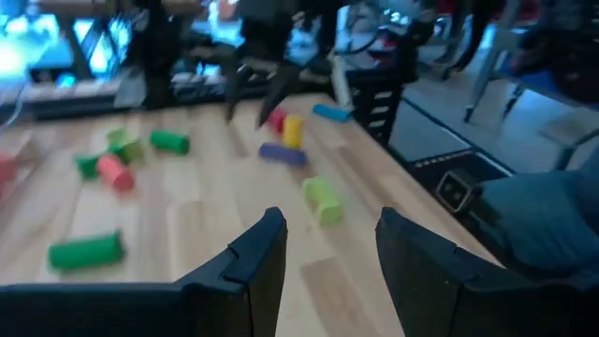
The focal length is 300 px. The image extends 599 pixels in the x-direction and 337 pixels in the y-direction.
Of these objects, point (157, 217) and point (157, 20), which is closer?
point (157, 217)

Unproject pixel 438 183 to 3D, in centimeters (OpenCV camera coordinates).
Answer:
(20.9, 1.8, 46.5)

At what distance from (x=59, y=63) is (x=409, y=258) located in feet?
7.167

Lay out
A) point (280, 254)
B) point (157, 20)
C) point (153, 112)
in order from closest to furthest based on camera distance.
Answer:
point (280, 254) < point (157, 20) < point (153, 112)

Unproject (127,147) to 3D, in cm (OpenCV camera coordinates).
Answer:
(-27.1, -3.8, 46.8)

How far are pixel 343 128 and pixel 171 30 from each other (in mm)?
365

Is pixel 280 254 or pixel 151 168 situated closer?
pixel 280 254

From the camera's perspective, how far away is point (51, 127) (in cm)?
53.9

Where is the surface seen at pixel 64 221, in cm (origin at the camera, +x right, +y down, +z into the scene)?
(-29.7, 6.2, 37.3)

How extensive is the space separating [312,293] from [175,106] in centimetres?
49.2

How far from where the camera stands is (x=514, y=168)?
1961 millimetres

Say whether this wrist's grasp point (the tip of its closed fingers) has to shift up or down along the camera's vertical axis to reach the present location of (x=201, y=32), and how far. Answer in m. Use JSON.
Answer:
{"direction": "up", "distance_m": 0.183}

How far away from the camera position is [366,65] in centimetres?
78.3

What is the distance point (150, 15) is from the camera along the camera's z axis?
521 millimetres

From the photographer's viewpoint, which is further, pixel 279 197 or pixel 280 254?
pixel 279 197

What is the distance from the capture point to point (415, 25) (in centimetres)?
70.6

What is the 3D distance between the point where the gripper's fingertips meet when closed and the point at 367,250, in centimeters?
27.4

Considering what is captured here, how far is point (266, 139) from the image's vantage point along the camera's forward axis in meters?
0.549

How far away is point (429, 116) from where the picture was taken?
250.6 centimetres

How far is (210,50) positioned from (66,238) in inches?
11.04

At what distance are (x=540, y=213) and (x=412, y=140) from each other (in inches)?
60.07

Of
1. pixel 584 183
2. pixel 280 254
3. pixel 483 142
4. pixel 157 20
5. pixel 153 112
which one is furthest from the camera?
pixel 483 142

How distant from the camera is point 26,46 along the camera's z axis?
2892 millimetres

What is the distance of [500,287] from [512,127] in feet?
9.467

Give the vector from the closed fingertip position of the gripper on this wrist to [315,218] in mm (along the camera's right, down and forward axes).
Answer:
(8, 43, 291)

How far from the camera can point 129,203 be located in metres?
0.404

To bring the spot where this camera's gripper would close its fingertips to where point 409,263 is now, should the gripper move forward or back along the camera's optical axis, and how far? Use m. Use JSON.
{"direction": "back", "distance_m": 0.030}
